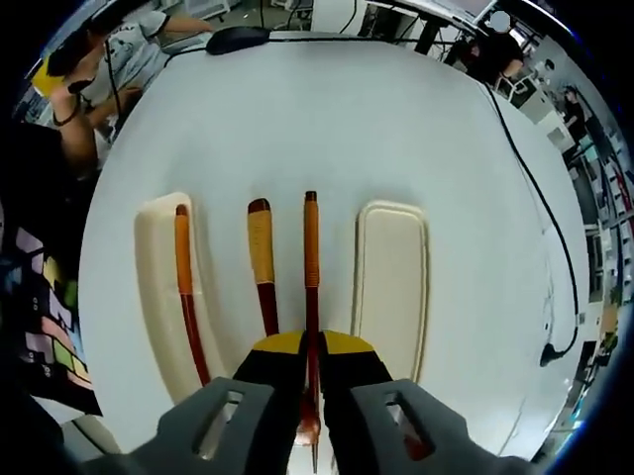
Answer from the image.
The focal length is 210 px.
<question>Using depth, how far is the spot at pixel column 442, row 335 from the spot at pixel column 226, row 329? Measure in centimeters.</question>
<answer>15.4 cm.</answer>
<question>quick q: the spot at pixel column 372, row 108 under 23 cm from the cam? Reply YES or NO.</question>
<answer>YES.</answer>
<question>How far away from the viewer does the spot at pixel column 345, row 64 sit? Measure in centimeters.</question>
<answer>19.5 cm.</answer>
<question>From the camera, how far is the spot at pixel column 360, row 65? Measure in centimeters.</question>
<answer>19.7 cm.</answer>
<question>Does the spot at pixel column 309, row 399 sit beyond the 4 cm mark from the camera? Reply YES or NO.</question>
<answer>YES.</answer>
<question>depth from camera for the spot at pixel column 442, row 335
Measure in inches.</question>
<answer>4.9 in.</answer>
